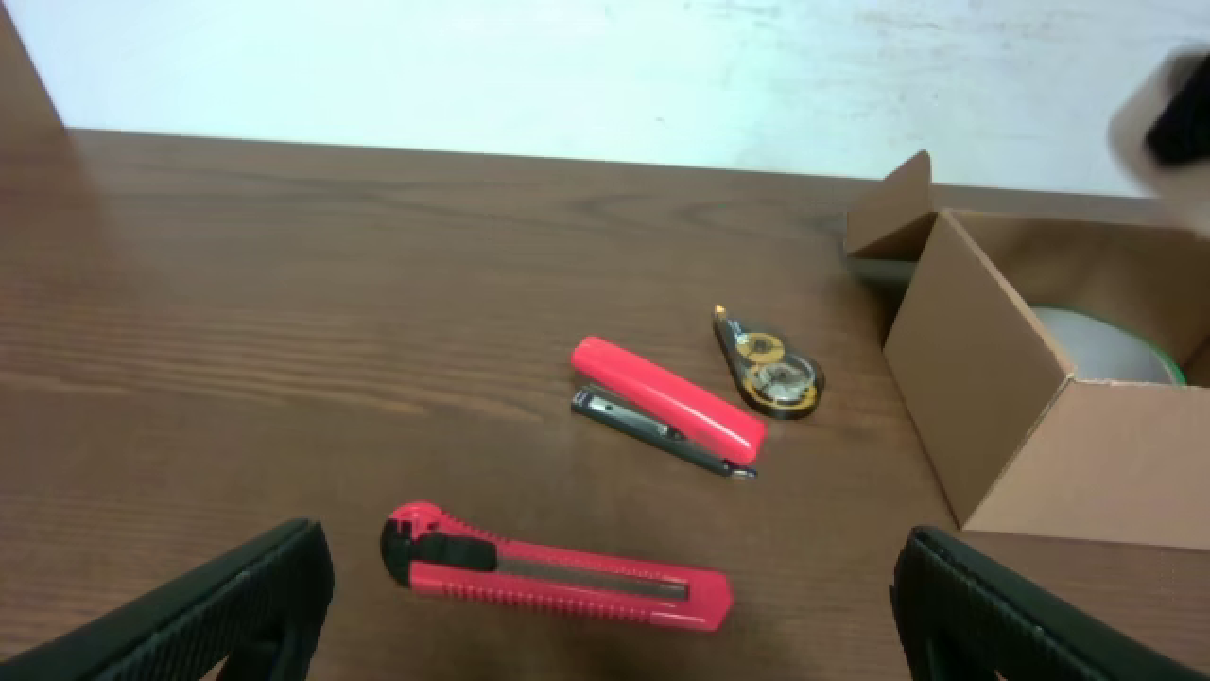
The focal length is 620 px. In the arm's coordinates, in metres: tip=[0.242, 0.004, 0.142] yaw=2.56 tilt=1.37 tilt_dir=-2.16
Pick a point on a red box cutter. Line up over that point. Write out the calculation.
Red box cutter: at (447, 558)
Spot straight below the gripper: below the image
Gap right in the image ≈ -0.058 m
Gap up in the image ≈ 0.086 m
Image right, in the arm's axes = (cos(yaw), sin(yaw)) = (cos(2.56), sin(2.56)) = (-0.836, 0.549)
Image up, in the arm's axes = (-sin(yaw), cos(yaw)) = (-0.549, -0.836)
Move = gap right · image right + gap up · image up = -0.058 · (-0.836, 0.549) + 0.086 · (-0.549, -0.836) = (0.001, -0.104) m
Goal = tip + move = (0.242, 0.004) + (0.001, -0.104) = (0.243, -0.100) m
Length of the move = √(0.001² + (-0.104)²) = 0.104 m
Lined up before the move (within 0.02 m)? 0.104 ≥ 0.02, so no
